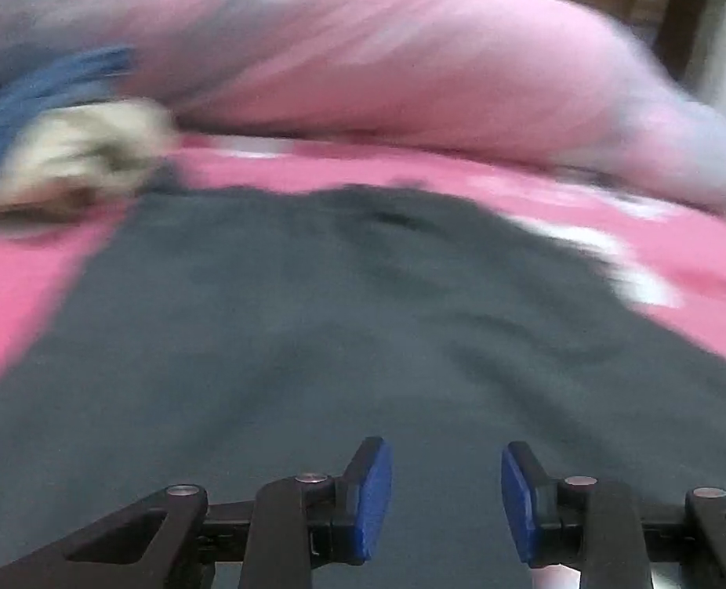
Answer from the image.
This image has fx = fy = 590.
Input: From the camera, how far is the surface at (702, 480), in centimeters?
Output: It's about 28.9 centimeters away.
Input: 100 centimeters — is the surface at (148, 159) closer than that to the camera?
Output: Yes.
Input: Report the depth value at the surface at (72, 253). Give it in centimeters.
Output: That's 40.4 centimeters.
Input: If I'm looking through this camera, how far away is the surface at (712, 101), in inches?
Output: About 73.9 inches.
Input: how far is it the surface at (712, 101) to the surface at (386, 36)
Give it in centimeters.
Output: About 185.0 centimeters.
